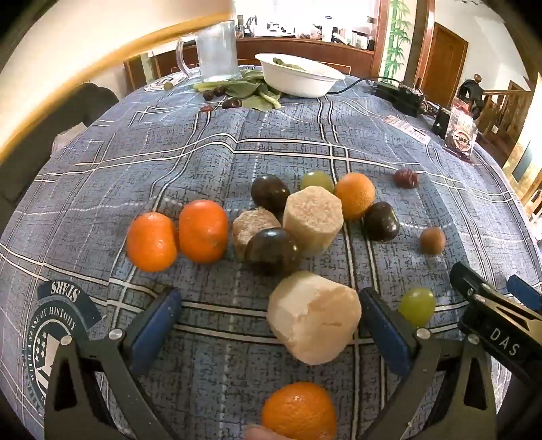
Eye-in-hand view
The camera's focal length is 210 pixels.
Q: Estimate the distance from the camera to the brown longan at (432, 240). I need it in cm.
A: around 11.6 cm
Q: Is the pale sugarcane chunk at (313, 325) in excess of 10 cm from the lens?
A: nope
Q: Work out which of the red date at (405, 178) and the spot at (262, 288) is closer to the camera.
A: the spot at (262, 288)
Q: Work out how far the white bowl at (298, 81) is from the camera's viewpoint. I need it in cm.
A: around 24.5 cm
